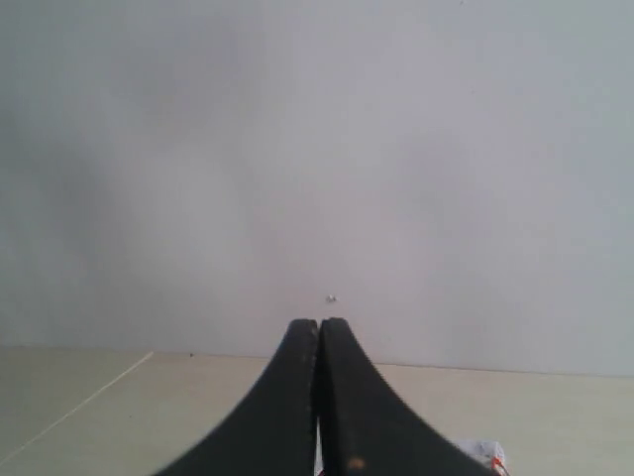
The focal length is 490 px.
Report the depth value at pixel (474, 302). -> 741 mm
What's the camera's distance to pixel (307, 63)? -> 702 mm
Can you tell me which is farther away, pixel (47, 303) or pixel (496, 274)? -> pixel (47, 303)
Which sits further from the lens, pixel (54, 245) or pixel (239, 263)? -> pixel (54, 245)
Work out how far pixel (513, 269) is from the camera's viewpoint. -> 694 mm
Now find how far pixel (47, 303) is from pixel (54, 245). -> 183 mm
